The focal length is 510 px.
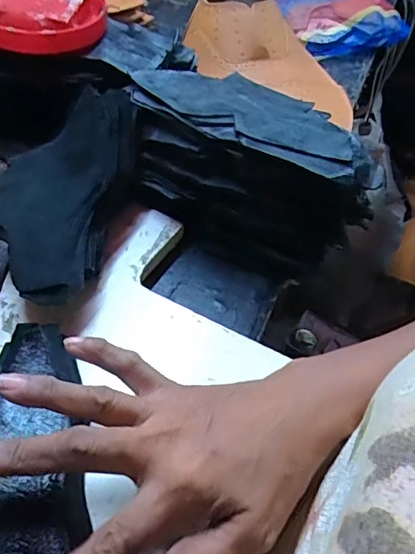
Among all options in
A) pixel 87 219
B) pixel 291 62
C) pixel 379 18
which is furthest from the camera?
pixel 379 18

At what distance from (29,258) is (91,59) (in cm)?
22.0

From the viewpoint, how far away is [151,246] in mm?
413

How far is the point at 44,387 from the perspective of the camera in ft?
0.798

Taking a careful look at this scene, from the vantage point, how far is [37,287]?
1.101ft

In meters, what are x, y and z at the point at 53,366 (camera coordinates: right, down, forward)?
(-0.090, 0.052, 0.295)

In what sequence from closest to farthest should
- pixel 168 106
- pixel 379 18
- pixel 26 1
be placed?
1. pixel 168 106
2. pixel 26 1
3. pixel 379 18

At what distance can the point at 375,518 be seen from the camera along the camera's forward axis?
0.581ft

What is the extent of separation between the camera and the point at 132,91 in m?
0.419

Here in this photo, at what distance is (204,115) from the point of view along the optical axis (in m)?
0.393

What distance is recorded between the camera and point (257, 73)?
600 mm

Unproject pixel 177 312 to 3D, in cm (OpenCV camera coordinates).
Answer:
(-2.2, 2.6, 36.8)

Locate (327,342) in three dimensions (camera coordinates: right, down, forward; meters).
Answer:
(0.243, 0.132, 1.045)

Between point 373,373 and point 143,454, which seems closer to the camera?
point 143,454

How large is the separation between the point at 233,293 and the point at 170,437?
7.28 inches

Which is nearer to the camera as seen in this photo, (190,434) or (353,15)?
(190,434)

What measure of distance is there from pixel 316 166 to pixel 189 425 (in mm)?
198

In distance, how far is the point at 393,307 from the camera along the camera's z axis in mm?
1324

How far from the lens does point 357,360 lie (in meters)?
0.296

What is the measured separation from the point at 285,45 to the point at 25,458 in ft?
1.891

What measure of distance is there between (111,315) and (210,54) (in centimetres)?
38.9

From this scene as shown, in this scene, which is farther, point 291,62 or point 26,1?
point 291,62

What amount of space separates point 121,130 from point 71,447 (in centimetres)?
24.9
